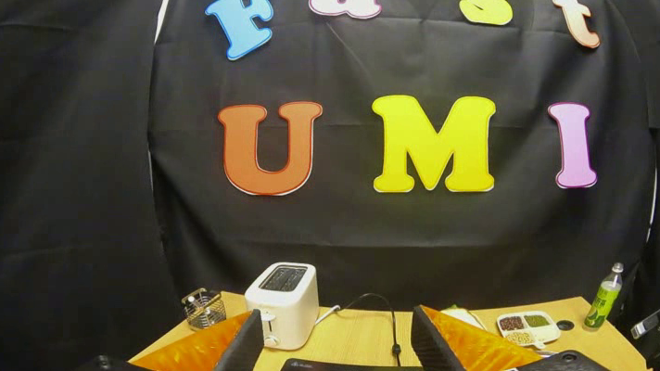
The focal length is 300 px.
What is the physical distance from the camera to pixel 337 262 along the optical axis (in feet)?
2.607

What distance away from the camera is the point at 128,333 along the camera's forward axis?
660 mm

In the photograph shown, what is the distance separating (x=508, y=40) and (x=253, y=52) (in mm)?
802

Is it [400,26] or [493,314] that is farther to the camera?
[400,26]

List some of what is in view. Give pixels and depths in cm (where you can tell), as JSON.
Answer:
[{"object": "wire holder", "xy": [203, 308]}, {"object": "white toaster", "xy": [282, 302], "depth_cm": 52.4}]

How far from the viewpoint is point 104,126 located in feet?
2.178

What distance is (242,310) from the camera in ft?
2.309

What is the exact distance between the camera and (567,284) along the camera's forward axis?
0.660 m

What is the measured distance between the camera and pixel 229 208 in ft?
2.720

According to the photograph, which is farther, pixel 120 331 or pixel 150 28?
pixel 150 28

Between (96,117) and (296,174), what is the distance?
2.091 feet

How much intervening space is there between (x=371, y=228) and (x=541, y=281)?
58.0 cm

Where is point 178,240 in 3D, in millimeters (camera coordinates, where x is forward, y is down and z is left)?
(856, 201, 492)

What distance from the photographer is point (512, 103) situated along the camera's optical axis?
0.709 meters

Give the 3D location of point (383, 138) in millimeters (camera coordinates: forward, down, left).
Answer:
(779, -143, -143)

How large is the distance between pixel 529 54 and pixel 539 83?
0.115 metres

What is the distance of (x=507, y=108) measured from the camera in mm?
713

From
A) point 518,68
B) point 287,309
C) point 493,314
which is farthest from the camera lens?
point 518,68
